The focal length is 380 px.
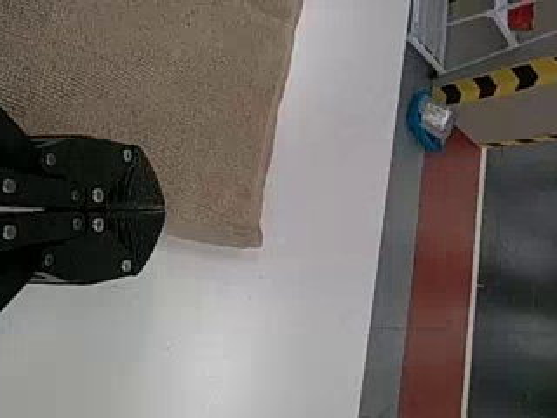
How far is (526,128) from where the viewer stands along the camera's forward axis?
229.5 centimetres

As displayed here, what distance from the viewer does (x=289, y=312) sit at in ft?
1.05

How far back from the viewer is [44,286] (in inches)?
7.99

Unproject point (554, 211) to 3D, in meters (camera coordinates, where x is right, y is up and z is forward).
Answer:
(3.217, -0.030, 4.262)

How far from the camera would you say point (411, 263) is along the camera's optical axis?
2.03m

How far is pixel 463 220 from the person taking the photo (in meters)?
2.53

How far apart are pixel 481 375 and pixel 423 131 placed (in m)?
1.89

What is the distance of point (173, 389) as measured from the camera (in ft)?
0.82

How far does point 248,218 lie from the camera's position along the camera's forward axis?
0.28 m

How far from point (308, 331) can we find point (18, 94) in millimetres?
270

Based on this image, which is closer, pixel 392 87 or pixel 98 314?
pixel 98 314

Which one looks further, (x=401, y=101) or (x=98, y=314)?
(x=401, y=101)

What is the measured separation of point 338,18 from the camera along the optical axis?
374 mm

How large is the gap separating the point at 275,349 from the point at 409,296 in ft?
6.18

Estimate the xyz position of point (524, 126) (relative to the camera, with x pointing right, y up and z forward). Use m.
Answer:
(1.534, 0.515, 2.282)

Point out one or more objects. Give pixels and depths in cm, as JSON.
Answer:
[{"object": "towel", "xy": [134, 94], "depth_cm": 23.2}]

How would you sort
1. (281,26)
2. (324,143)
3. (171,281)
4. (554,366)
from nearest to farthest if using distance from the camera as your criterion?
1. (171,281)
2. (281,26)
3. (324,143)
4. (554,366)

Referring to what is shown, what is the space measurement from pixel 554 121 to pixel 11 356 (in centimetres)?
270.7
